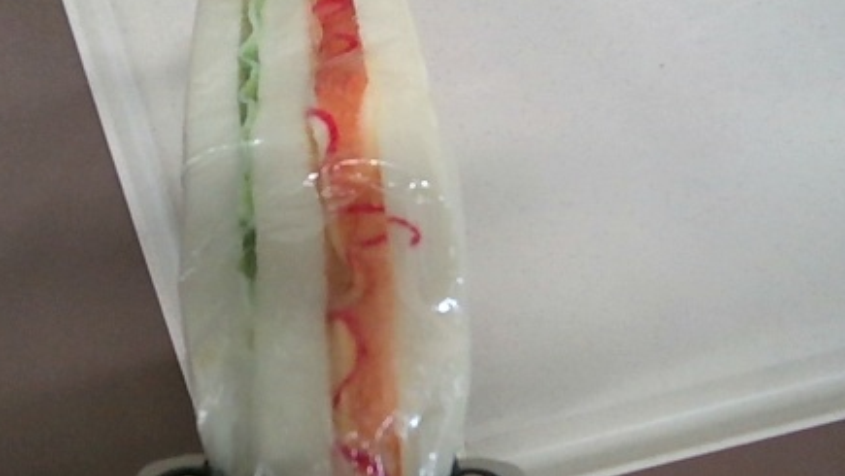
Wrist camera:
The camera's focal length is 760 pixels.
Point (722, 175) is 0.0 inches above the table.
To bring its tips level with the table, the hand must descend 3.7 inches.
